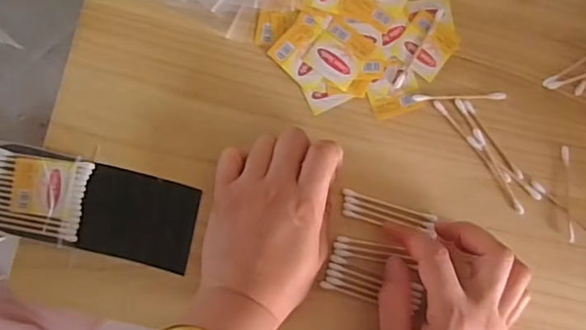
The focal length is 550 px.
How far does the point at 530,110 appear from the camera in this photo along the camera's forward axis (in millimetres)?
419

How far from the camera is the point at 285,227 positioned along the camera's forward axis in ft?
1.182

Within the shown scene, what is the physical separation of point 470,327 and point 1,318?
14.26 inches

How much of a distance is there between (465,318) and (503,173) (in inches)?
4.84

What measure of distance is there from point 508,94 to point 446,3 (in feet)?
0.277

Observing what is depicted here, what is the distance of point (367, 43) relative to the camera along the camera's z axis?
41.4 centimetres

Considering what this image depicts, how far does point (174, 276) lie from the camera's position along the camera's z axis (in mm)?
401

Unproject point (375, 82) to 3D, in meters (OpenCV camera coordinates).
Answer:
(0.062, -0.063, 0.414)

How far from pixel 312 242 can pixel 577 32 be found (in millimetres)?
268

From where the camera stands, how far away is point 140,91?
40.4 cm

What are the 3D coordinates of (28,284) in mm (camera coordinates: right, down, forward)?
(-191, 86, 397)

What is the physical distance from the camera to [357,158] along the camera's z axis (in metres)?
0.411

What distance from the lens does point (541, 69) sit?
0.422 meters

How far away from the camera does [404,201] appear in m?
0.410

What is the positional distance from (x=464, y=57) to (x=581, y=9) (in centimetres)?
10.5

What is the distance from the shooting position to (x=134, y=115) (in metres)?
0.405

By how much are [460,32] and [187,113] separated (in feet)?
0.714

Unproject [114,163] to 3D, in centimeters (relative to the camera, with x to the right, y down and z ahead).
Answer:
(-13.2, -0.1, 40.5)
